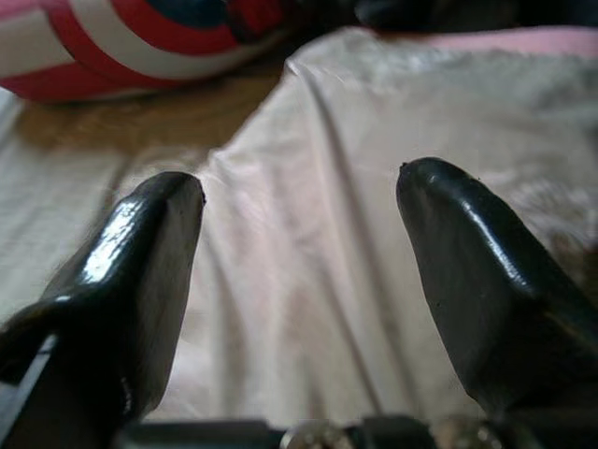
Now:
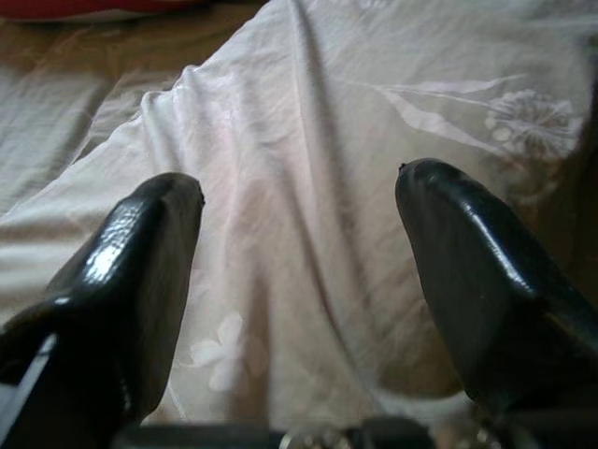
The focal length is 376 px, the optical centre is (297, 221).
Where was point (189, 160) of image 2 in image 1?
[226, 256]
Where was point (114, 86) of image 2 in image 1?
[135, 161]
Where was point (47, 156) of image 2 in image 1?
[76, 236]
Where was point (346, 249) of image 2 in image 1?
[392, 355]
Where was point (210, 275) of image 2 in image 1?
[264, 384]
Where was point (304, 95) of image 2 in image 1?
[331, 188]
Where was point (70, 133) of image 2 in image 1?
[97, 211]
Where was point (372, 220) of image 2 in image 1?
[414, 323]
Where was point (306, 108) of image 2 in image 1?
[334, 201]
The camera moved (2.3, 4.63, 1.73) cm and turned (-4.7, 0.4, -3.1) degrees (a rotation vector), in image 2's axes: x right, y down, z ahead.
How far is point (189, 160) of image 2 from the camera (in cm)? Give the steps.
Match in image 1: (226, 256)
Lens distortion: small
Corrected for the turn = (226, 256) rotated by (4.7, -0.4, 3.1) degrees = (223, 221)
Shift in y = 221 − 160 = 61 px
Pixels from centre = 221 − 221 = 0 px
Depth = (focal length × move down − pixels from centre × move ahead) ÷ shift = (376 × 4.63 − 0 × 1.73) ÷ 61 = (1740.88 − 0) ÷ 61 = 1740.88 ÷ 61 = 28.5 cm
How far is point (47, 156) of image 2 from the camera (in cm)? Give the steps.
Match in image 1: (76, 236)
Lens distortion: small
Corrected for the turn = (76, 236) rotated by (4.7, -0.4, 3.1) degrees = (72, 193)
Shift in y = 193 − 156 = 37 px
Pixels from centre = 193 − 221 = -28 px
Depth = (focal length × move down − pixels from centre × move ahead) ÷ shift = (376 × 4.63 − (-28) × 1.73) ÷ 37 = (1740.88 − (-48.44)) ÷ 37 = 1789.32 ÷ 37 = 48.4 cm
